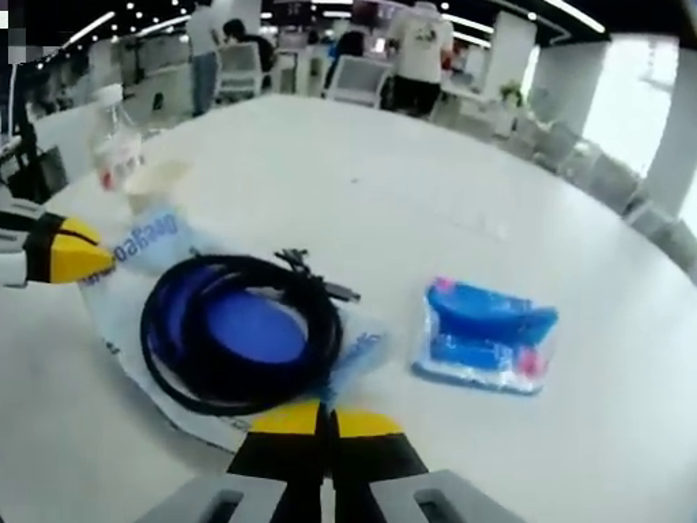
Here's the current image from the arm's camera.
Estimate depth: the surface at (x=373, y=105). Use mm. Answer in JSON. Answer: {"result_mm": 2196}
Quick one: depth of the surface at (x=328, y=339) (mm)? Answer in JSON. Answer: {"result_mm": 149}
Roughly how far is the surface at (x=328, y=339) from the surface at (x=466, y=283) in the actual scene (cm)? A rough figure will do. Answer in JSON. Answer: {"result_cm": 18}
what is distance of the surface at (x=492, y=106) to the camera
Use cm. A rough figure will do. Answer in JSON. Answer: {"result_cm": 212}
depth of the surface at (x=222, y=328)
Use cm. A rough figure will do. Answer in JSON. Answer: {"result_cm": 15}
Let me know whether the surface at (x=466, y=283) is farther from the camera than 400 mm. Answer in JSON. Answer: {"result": false}
